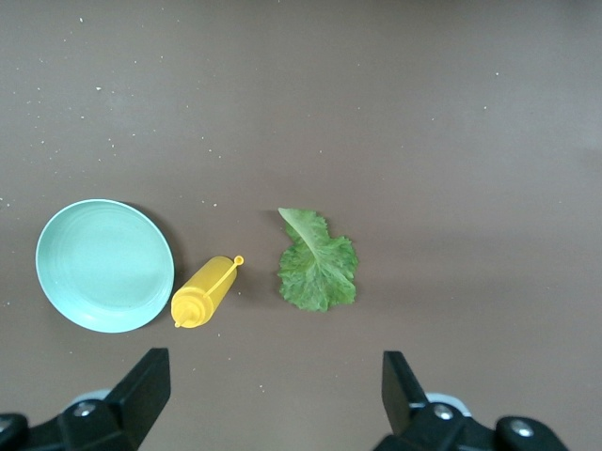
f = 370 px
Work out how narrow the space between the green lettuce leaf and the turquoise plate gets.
~15 cm

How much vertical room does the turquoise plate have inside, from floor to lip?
~2 cm

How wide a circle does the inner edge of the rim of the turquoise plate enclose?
~19 cm

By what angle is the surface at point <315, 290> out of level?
~5°

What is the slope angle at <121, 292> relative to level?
~2°

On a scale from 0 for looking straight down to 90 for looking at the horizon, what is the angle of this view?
~10°

